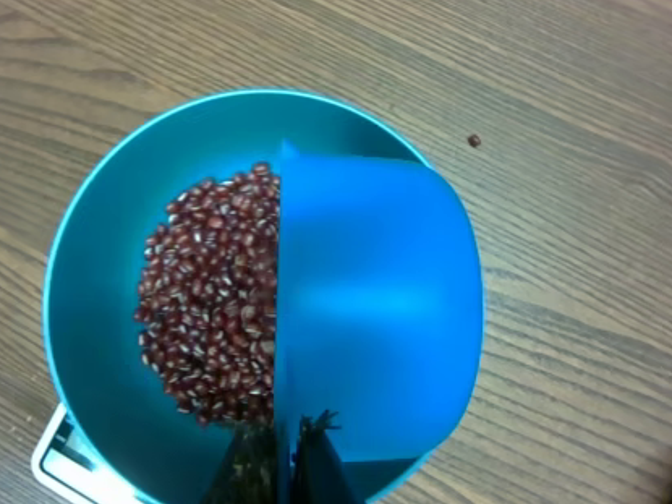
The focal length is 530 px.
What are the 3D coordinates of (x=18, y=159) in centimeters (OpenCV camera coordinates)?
(-18.9, -5.5, 29.7)

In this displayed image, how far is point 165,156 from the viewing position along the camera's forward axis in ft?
0.725

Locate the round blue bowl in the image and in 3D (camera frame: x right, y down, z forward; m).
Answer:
[91, 295], at (-0.102, 0.018, 0.212)

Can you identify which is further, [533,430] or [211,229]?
[533,430]

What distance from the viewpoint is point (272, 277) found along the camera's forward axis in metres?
0.248

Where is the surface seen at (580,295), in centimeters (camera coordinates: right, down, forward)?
(13.8, 2.5, 30.8)

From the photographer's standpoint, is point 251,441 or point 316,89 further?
point 316,89

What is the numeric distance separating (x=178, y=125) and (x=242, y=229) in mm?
59

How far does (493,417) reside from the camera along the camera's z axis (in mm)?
297

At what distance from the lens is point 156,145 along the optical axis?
211 millimetres

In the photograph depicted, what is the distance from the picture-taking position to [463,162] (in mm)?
313

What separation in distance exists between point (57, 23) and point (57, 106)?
0.053m

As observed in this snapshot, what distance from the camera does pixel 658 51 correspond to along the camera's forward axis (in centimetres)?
32.9

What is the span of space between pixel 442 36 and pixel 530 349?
190mm

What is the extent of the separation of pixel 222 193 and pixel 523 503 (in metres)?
0.232

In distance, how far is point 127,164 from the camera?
0.680 feet

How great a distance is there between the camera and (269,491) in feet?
0.217

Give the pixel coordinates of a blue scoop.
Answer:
[381,311]

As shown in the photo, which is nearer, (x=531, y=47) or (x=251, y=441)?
(x=251, y=441)
